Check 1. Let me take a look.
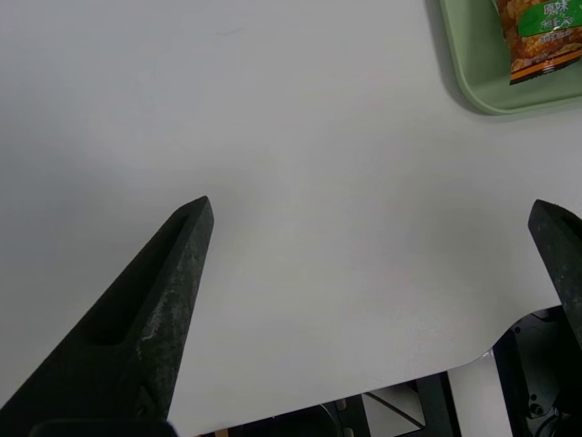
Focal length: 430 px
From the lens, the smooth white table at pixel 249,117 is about 29.8 cm away.
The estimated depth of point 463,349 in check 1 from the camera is 28.7 cm.
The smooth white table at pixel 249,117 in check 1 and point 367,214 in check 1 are 10.5 cm apart.
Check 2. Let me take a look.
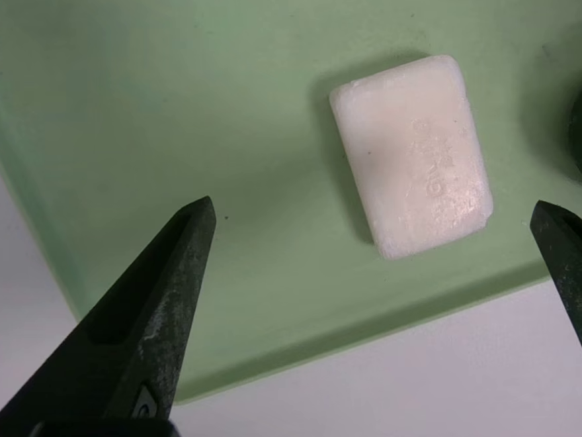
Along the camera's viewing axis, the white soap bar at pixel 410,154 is 18.9 cm out.
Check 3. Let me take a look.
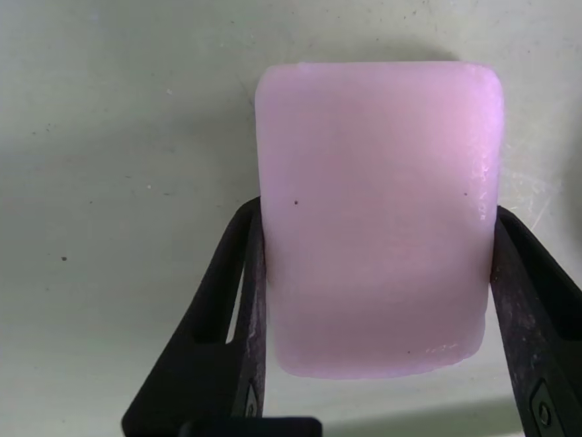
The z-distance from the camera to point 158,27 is 12.3 cm.
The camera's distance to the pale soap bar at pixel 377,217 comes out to 11.0 cm.
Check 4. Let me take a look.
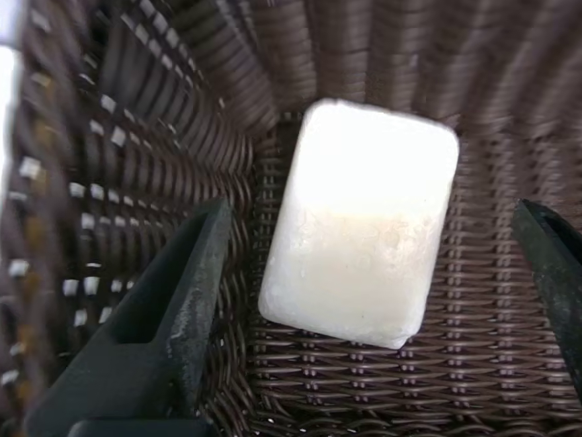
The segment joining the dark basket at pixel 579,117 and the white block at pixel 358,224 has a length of 10.9 cm.
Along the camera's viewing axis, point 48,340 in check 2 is 24.6 cm out.
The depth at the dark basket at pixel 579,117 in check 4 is 16.8 cm.
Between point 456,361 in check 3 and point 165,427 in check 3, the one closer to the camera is point 165,427 in check 3.
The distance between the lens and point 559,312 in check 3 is 8.6 cm.
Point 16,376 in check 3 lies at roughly 15.8 cm from the camera.
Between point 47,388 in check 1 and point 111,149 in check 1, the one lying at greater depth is point 111,149 in check 1.
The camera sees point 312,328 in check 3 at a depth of 12.0 cm.
